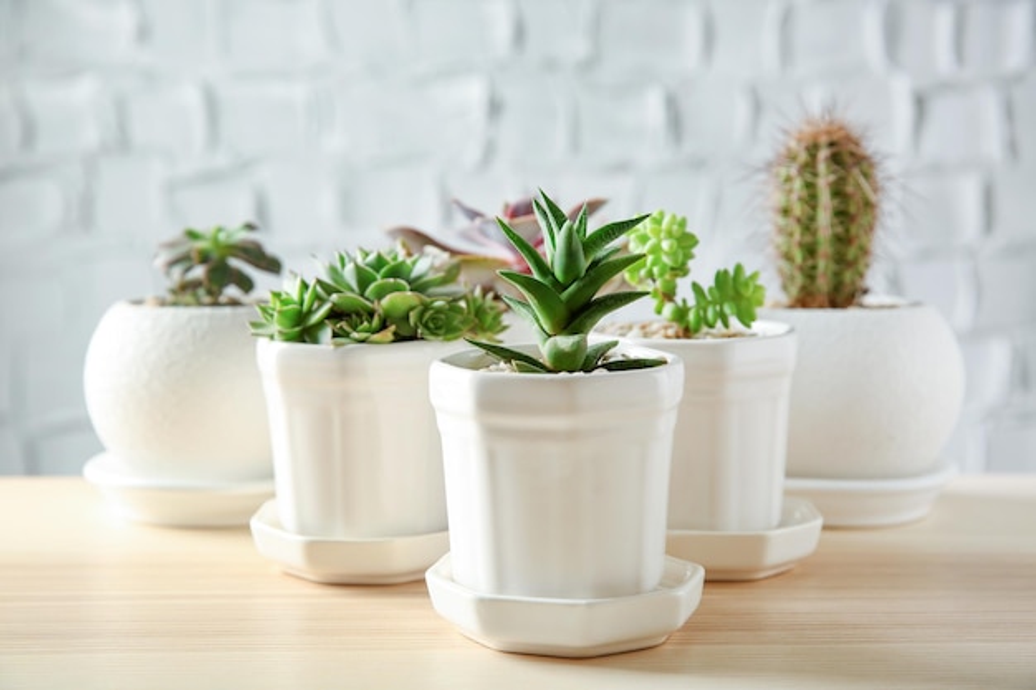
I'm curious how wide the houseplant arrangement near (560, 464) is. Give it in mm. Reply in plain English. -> My estimate is 82 millimeters.
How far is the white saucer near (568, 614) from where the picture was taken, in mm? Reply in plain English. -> Approximately 717 millimeters.
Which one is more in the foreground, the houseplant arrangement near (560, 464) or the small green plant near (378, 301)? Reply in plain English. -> The houseplant arrangement sits closer.
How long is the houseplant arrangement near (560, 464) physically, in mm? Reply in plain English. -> 168 millimeters.
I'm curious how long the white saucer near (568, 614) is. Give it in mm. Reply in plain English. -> I'd put the white saucer near (568, 614) at 96 millimeters.
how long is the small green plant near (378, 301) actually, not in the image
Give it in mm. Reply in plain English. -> Approximately 102 millimeters.
